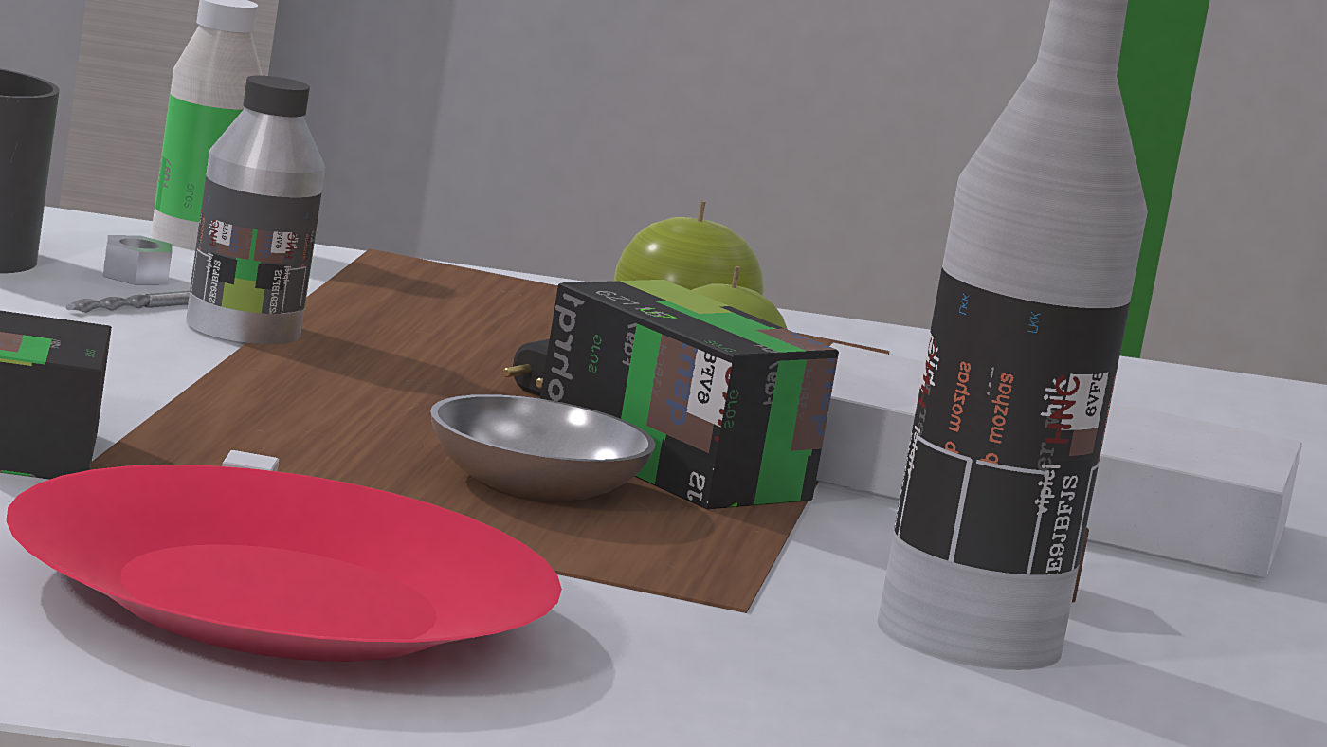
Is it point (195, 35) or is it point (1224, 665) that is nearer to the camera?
point (1224, 665)

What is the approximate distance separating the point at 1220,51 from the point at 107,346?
10.477 ft

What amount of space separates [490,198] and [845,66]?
0.501 metres

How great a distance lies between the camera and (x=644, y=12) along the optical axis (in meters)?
5.034

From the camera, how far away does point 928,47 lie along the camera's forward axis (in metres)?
4.904

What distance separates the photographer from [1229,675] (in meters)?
1.692

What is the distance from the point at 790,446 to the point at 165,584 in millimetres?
361

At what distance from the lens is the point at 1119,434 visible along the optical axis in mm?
1889

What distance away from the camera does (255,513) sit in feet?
5.407

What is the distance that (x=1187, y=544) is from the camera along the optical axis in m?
1.846

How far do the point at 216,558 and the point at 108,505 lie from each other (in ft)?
0.158

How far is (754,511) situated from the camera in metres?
1.812

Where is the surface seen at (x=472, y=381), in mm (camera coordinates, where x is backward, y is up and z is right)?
(-1955, -4, -90)

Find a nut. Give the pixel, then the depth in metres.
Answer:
(137, 260), 2.036 metres

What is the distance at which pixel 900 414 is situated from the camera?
6.116ft

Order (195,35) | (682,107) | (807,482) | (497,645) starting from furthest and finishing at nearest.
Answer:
(682,107), (195,35), (807,482), (497,645)

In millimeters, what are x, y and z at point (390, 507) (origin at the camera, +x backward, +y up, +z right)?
(-1659, -54, -110)

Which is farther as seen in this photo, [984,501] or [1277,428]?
[1277,428]

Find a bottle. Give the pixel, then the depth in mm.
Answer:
(202, 112), 2117 mm
